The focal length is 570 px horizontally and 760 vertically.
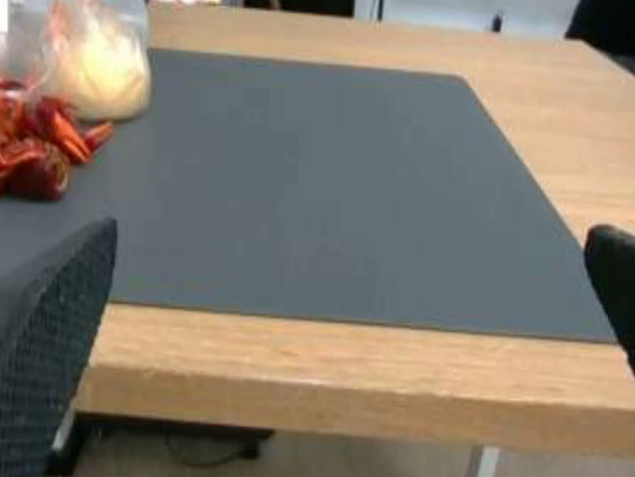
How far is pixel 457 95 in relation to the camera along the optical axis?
0.533 m

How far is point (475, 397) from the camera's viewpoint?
0.228 metres

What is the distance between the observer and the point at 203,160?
387mm

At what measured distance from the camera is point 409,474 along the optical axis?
1.219 meters

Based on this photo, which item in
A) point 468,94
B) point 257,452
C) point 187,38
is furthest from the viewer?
point 257,452

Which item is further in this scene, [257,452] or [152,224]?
[257,452]

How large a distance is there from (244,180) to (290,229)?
0.198 feet

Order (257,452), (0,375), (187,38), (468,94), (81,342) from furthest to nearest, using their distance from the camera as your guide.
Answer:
(257,452)
(187,38)
(468,94)
(81,342)
(0,375)

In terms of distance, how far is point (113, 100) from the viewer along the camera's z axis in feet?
1.351

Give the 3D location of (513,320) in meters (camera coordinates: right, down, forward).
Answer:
(0.091, 0.028, 0.266)

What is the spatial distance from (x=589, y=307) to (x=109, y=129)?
0.304 m

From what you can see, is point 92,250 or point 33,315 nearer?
point 33,315

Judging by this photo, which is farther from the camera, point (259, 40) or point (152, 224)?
point (259, 40)

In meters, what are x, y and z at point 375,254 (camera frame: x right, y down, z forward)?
(0.030, 0.006, 0.303)

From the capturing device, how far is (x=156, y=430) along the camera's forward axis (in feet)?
3.983

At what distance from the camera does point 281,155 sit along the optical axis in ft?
1.305

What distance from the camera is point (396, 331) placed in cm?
25.5

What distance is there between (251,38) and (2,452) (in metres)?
0.625

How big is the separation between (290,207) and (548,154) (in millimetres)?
211

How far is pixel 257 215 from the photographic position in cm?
32.9

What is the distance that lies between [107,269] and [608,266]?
99 millimetres

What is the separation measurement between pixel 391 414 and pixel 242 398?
60mm

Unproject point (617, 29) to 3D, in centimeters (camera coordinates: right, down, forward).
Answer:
(89.0, -46.4, 168.2)
